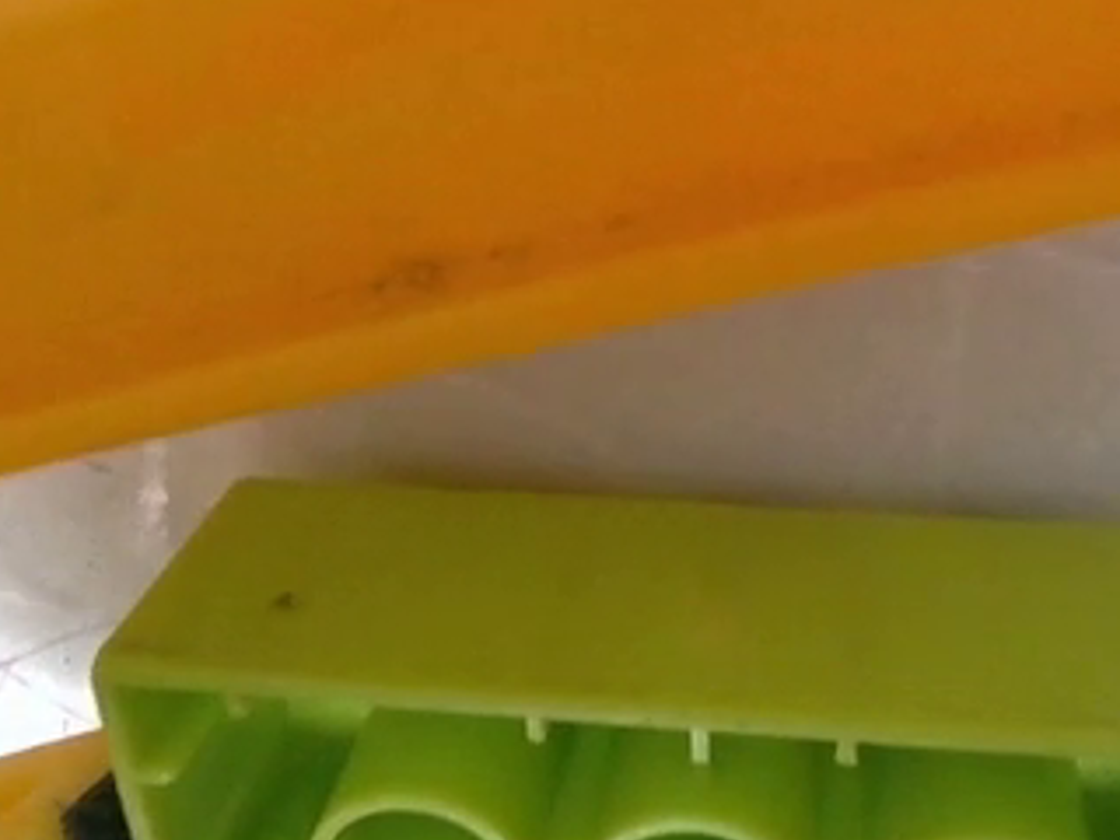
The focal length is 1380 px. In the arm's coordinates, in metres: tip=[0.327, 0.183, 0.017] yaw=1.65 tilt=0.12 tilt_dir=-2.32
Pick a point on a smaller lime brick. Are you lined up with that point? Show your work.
Smaller lime brick: pixel (530, 796)
Where the gripper would land: (765, 793)
Gap right in the picture: about -0.012 m
Gap up in the picture: about 0.010 m
Picture right, in the arm's axes = (cos(yaw), sin(yaw)) = (cos(1.65), sin(1.65)) = (-0.079, 0.997)
Picture up, in the arm's axes = (-sin(yaw), cos(yaw)) = (-0.997, -0.079)
Move = gap right * picture right + gap up * picture up = -0.012 * (-0.079, 0.997) + 0.010 * (-0.997, -0.079) = (-0.009, -0.013) m
Target = tip + move = (0.327, 0.183) + (-0.009, -0.013) = (0.318, 0.170) m
Distance to move = sqrt((-0.009)^2 + (-0.013)^2) = 0.016 m
Lined up (within 0.02 m)? 0.016 < 0.02, so yes
